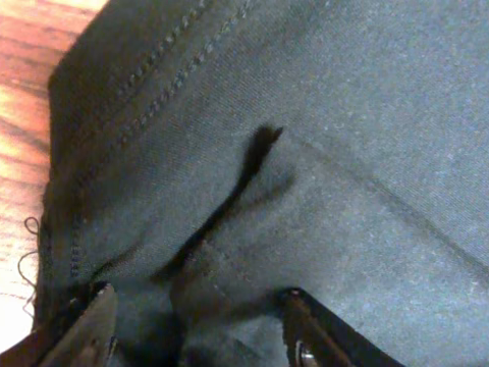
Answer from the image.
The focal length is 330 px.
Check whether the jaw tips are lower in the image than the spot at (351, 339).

No

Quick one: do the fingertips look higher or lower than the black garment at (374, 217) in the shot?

Lower

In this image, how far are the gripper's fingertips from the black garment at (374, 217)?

Roughly 5.8 cm

